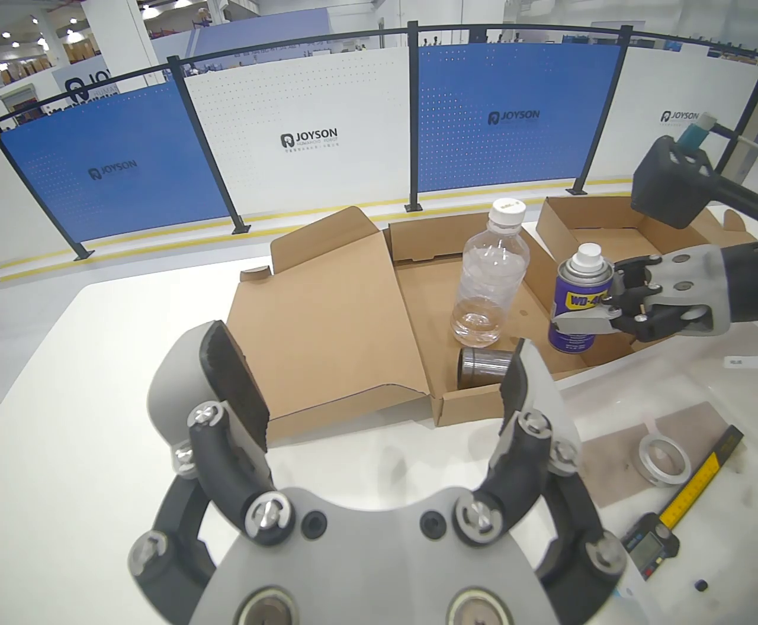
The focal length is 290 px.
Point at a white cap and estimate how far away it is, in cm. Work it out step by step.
Position in the image: (506, 211)
Endpoints: (490, 209), (524, 215)
Apparent size = sqrt((524 - 490)**2 + (215 - 209)**2) = 35 px
Physical size ~ 3.0 cm
Distance from the camera = focal length * physical size / apparent size = 290 * 3.0 / 35 = 24.9 cm
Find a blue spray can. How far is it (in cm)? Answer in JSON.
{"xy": [585, 276], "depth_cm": 23.4}
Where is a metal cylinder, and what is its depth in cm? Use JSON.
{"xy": [480, 367], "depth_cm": 29.6}
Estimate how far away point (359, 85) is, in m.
1.74
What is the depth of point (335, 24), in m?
1.77
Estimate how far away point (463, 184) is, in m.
2.26
